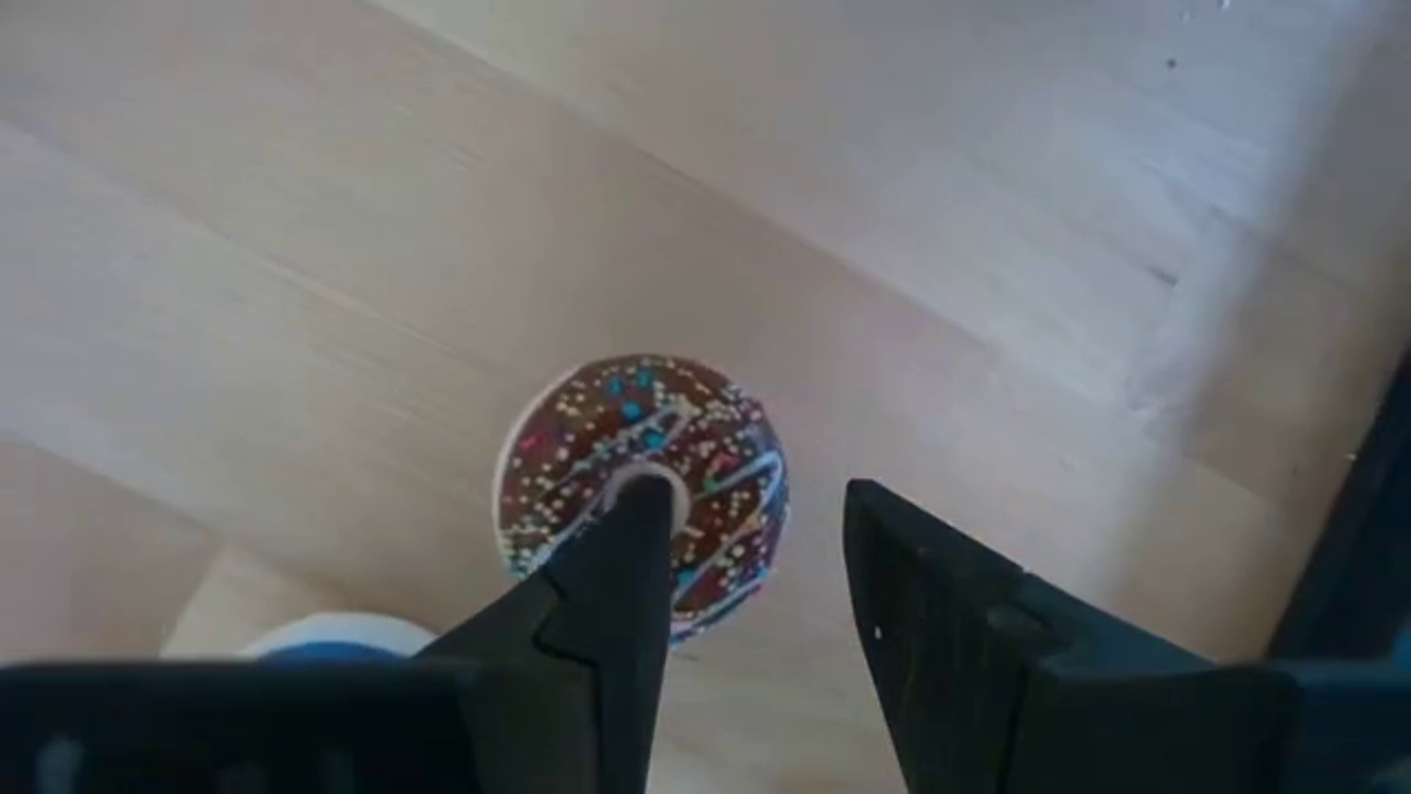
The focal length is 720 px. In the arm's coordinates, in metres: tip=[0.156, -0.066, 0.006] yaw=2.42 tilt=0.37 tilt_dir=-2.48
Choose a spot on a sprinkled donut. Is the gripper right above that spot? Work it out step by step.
Sprinkled donut: pixel (644, 411)
Where the gripper would land: (772, 515)
Error right in the picture ~ -0.020 m
Error up in the picture ~ 0.016 m
Picture right, in the arm's axes = (cos(yaw), sin(yaw)) = (cos(2.42), sin(2.42)) = (-0.751, 0.661)
Picture up, in the arm's axes = (-sin(yaw), cos(yaw)) = (-0.661, -0.751)
Move = error right * picture right + error up * picture up = -0.020 * (-0.751, 0.661) + 0.016 * (-0.661, -0.751) = (0.004, -0.025) m
Goal = tip + move = (0.156, -0.066) + (0.004, -0.025) = (0.160, -0.091) m
Distance to move = sqrt(0.004**2 + (-0.025)**2) = 0.025 m
Lined up (within 0.02 m)? 0.025 >= 0.02, so no
